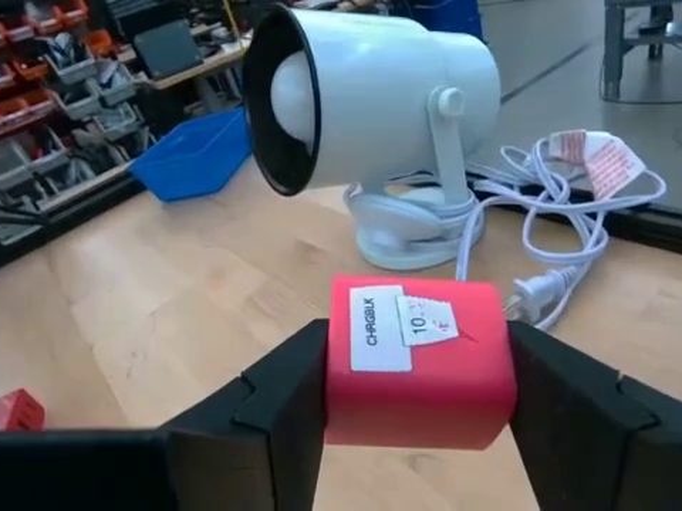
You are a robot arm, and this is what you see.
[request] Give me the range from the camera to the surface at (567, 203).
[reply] 30.1cm
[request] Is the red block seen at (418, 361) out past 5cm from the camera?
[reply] yep
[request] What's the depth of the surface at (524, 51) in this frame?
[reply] 334.7cm
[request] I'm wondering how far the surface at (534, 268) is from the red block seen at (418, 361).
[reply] 23.8cm
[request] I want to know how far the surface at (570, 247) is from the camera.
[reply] 30.0cm
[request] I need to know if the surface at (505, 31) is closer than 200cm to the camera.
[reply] nope
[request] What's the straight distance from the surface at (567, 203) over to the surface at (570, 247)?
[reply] 3.0cm
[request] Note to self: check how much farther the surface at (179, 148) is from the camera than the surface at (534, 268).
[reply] 35.1cm
